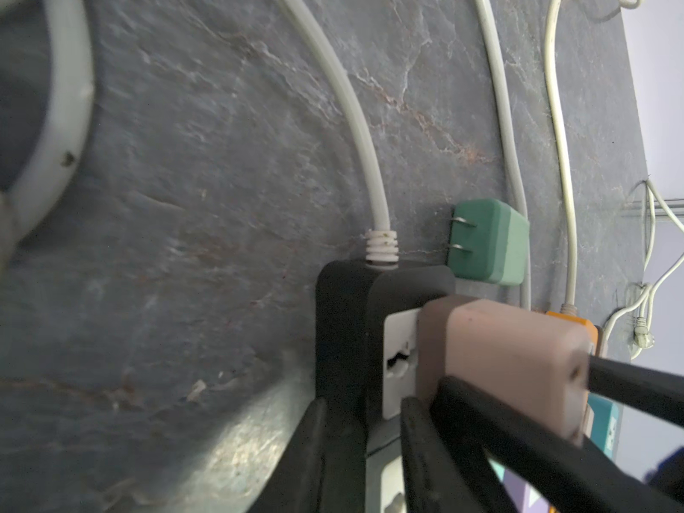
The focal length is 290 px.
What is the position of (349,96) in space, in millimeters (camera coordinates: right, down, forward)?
(3, -53, 102)

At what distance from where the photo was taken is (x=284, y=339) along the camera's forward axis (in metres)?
0.109

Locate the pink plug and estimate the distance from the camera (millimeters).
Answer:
[502,355], 78 millimeters

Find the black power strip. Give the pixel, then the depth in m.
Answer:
[343, 310], 0.100 m

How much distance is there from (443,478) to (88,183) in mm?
106

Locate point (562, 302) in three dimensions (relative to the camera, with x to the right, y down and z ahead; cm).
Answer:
(22.7, 4.4, 28.3)

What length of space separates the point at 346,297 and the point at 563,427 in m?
0.067

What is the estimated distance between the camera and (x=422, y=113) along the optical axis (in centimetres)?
14.4

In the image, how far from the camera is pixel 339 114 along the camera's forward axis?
0.116m

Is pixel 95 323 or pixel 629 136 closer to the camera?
pixel 95 323

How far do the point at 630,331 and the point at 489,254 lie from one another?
2.102ft

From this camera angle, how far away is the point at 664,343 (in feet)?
1.876

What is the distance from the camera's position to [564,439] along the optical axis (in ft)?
0.219

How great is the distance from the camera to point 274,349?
0.107m

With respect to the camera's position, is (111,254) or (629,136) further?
(629,136)

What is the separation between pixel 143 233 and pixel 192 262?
1.4 centimetres

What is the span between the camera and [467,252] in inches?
5.96

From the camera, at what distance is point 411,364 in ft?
0.338

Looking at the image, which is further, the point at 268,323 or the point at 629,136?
the point at 629,136
